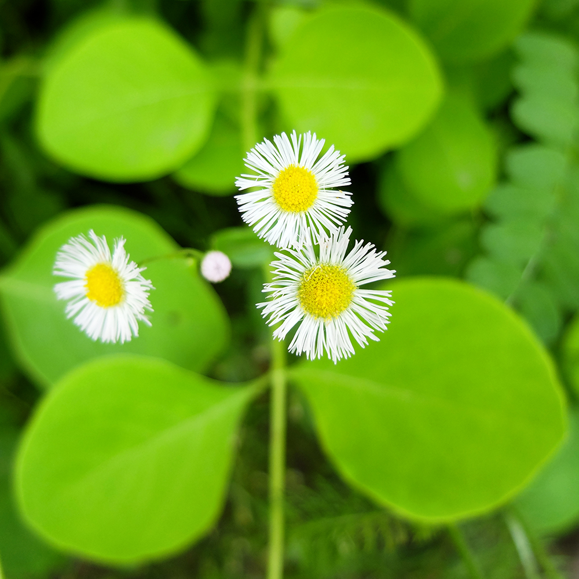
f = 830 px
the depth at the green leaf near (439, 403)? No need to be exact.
15 cm
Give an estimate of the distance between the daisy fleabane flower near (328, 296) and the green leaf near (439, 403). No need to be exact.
6 cm
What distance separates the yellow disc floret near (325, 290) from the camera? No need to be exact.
10 cm
